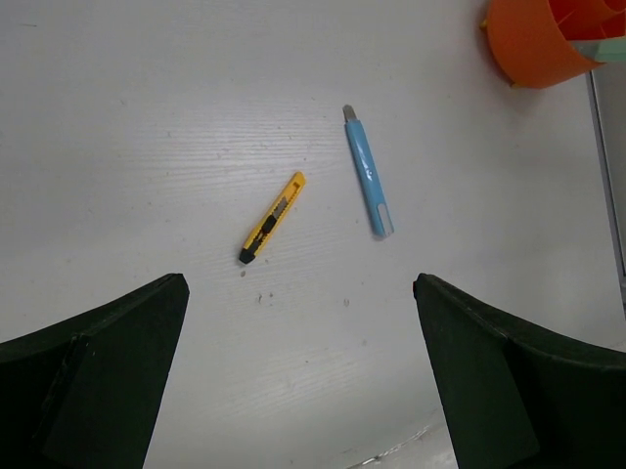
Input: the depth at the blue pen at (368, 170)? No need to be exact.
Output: About 39cm
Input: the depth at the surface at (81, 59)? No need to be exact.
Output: About 30cm
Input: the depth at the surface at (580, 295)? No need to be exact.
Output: About 53cm
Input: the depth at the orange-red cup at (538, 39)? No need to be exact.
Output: About 42cm
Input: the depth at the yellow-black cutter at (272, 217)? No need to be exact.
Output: About 35cm
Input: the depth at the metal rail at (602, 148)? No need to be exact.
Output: About 61cm
